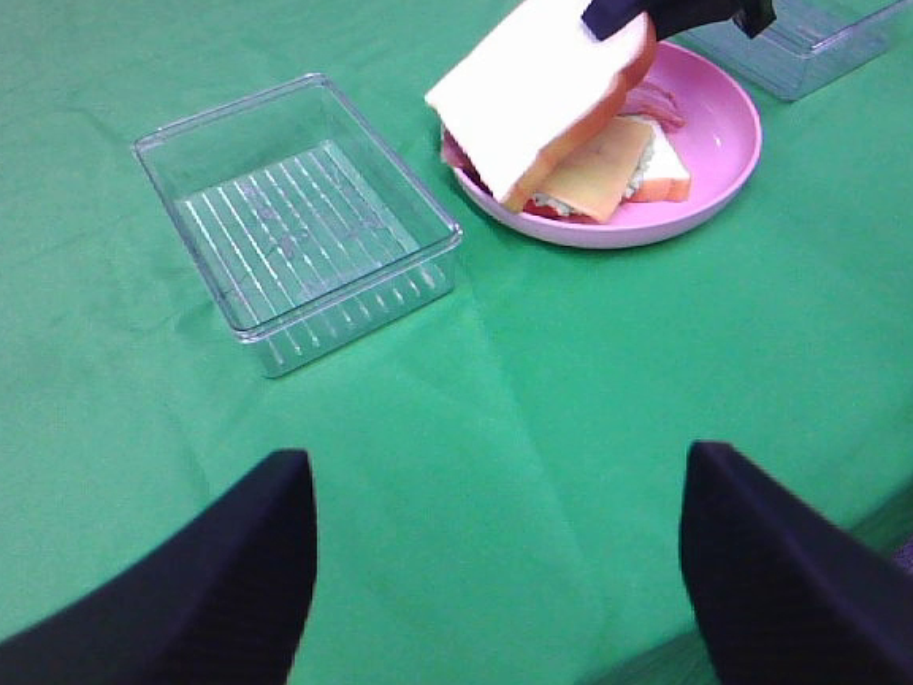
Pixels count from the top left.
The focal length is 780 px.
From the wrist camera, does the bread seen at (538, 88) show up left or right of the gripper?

right

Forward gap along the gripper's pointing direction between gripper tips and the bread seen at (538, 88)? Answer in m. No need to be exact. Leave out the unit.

0.37

